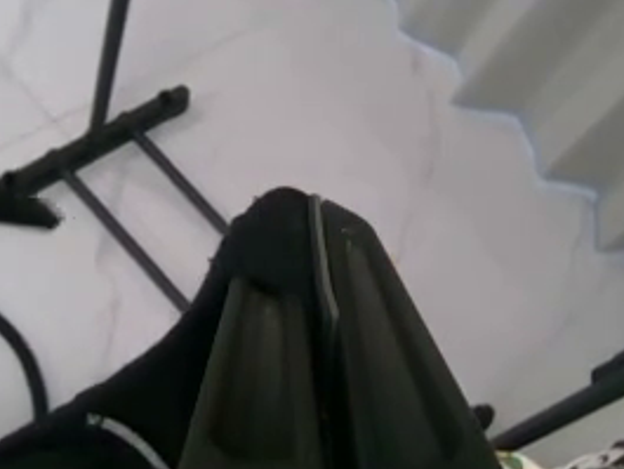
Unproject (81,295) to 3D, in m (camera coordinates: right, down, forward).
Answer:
(-0.336, 0.090, 1.086)

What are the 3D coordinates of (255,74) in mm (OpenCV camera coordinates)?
(-108, -299, 1435)

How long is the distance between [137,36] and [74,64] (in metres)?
0.140

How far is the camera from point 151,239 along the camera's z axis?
1.178 m

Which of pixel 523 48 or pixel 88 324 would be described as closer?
pixel 88 324

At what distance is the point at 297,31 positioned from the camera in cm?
152.7

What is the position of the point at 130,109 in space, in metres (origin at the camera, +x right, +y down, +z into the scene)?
(-0.312, -0.213, 1.291)

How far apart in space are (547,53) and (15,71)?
37.96 inches

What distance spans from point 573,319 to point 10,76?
1066 millimetres

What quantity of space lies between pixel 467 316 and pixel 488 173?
0.330 metres

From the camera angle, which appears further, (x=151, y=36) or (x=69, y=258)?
(x=151, y=36)

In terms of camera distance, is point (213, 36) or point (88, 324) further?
point (213, 36)

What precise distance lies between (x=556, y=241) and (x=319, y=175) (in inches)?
18.95

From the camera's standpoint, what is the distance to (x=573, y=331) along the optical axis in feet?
4.580

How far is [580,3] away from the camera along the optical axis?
1389 millimetres

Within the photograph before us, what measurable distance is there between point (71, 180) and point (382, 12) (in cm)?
80.2

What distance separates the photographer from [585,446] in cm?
127.4

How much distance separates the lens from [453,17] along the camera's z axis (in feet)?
5.160

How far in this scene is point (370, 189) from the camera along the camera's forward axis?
1.395 meters

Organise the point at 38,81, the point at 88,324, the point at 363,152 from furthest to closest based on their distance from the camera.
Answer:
the point at 363,152 > the point at 38,81 > the point at 88,324

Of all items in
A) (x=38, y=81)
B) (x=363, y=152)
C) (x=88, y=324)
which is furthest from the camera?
(x=363, y=152)

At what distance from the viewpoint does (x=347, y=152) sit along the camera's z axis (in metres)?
1.417

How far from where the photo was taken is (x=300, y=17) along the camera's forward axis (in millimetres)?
1549
